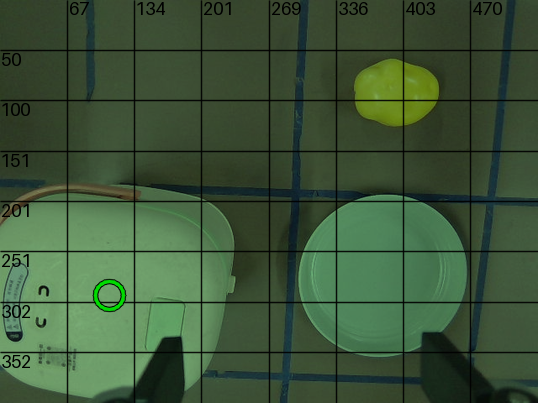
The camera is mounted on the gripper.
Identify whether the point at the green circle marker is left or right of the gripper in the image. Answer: From what I can see, left.
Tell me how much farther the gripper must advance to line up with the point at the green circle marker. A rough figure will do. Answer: Close to 13 cm.
